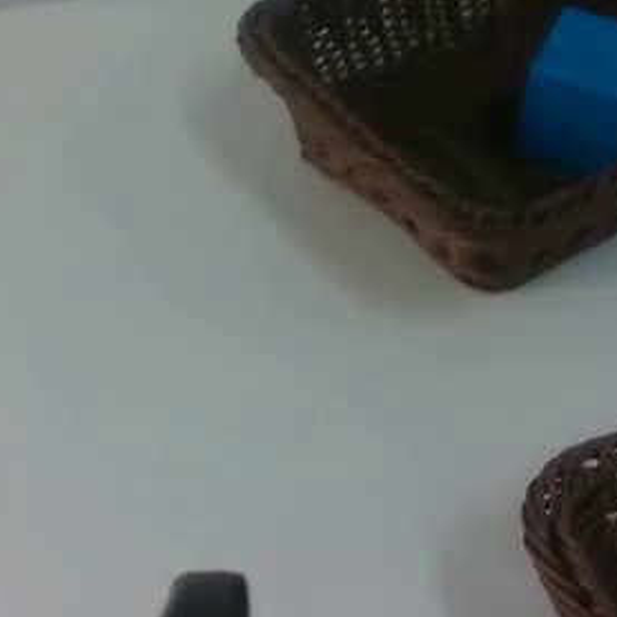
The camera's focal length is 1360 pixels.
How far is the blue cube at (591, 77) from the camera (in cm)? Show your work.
Physical span ≈ 7.2 cm
Edges: (558, 171), (613, 18)
Span in the image = sqrt((613 - 558)^2 + (171 - 18)^2) = 163 px
Depth = focal length * physical span / span in the image = 1360 * 7.2 / 163 = 60.1 cm
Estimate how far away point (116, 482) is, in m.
0.537
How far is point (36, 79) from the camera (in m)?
0.716
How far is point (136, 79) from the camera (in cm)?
71.4
